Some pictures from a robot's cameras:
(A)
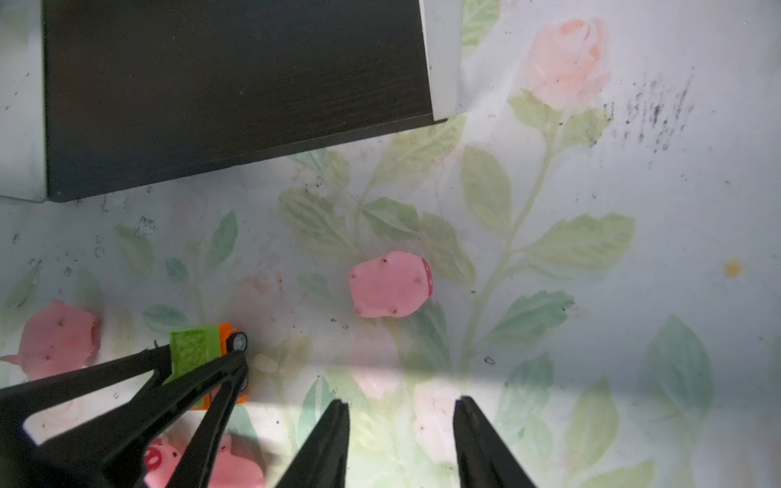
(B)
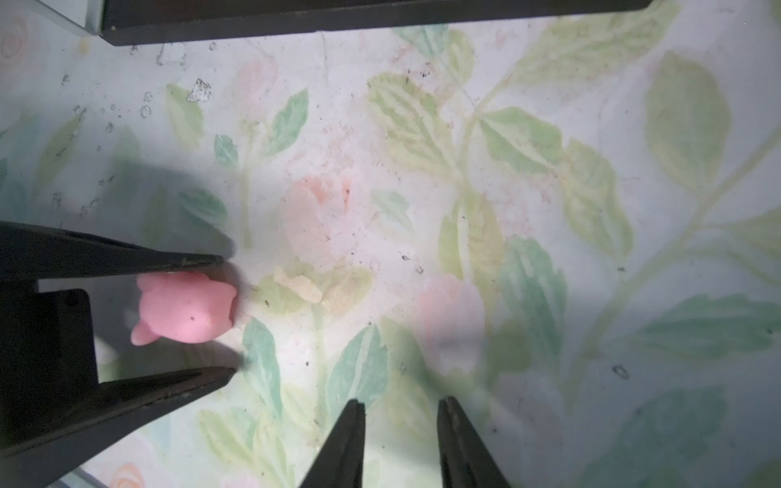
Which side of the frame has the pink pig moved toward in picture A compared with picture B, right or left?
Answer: Right.
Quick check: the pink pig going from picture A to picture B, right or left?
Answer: Left.
